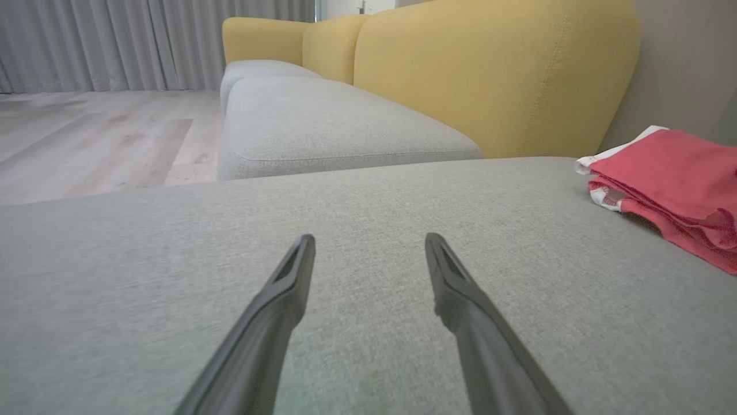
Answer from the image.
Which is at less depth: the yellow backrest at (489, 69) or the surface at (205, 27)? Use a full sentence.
Of the yellow backrest at (489, 69) and the surface at (205, 27), the lower depth value goes to the yellow backrest at (489, 69).
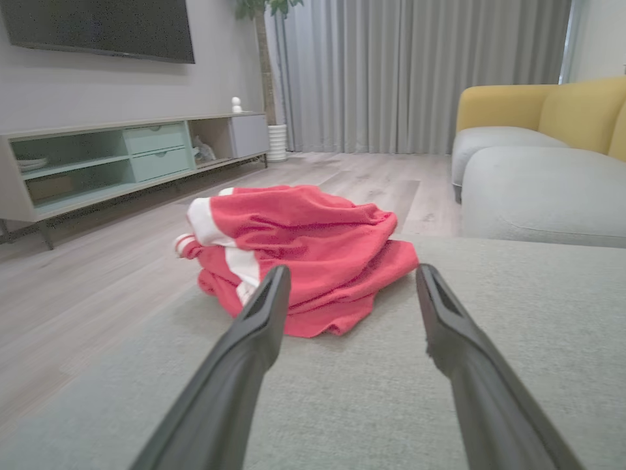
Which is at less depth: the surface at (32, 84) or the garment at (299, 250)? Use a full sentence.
Of the surface at (32, 84) and the garment at (299, 250), the lower depth value goes to the garment at (299, 250).
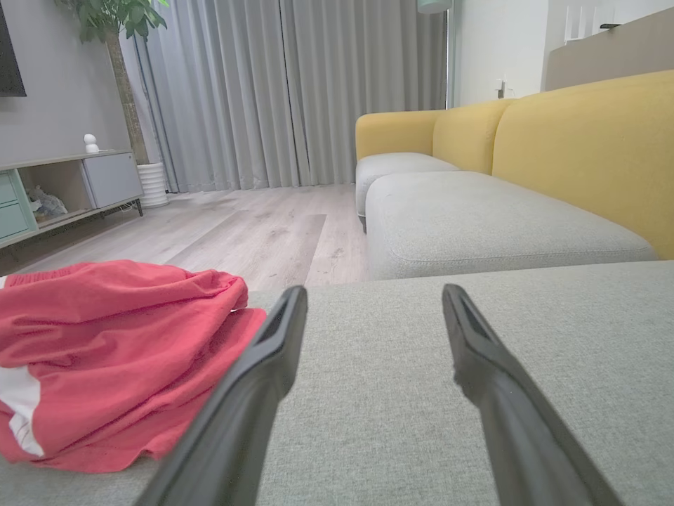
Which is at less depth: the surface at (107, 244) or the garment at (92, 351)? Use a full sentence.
Of the surface at (107, 244) and the garment at (92, 351), the lower depth value goes to the garment at (92, 351).
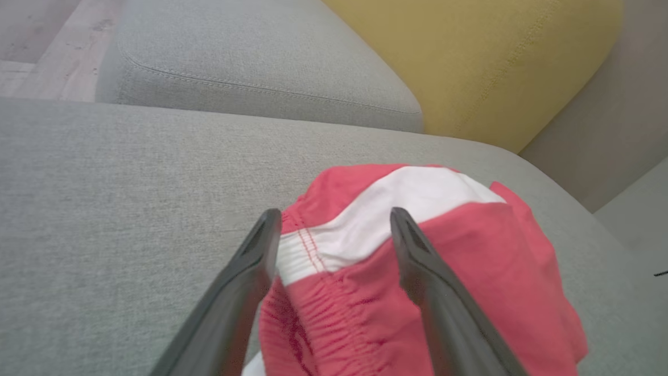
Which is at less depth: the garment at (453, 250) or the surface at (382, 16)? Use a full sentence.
Of the garment at (453, 250) and the surface at (382, 16), the lower depth value goes to the garment at (453, 250).
